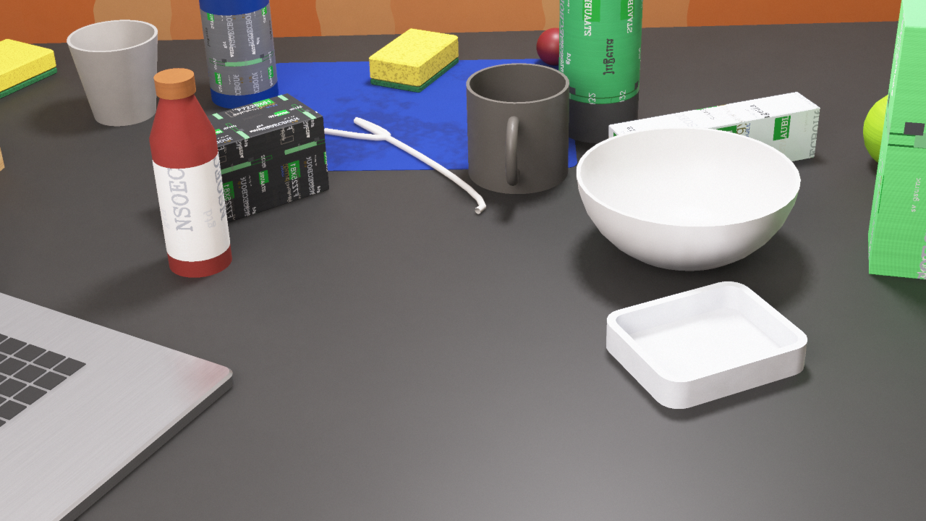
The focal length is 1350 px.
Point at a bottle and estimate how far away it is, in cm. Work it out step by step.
Position in the image: (188, 179)
Opposite edges: (172, 69), (204, 276)
Apparent span = √((204 - 172)² + (276 - 69)²) = 209 px
Real span ≈ 16.7 cm
Distance = focal length × real span / apparent span = 1350 × 16.7 / 209 = 107.9 cm
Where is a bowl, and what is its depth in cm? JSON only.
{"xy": [686, 194], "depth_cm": 114.0}
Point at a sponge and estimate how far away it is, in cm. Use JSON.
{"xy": [414, 60], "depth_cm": 137.7}
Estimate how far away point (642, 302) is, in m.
1.026
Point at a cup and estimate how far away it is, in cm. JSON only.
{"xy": [117, 71], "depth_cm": 129.5}
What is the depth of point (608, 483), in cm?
84.4
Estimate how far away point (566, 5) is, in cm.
122.0
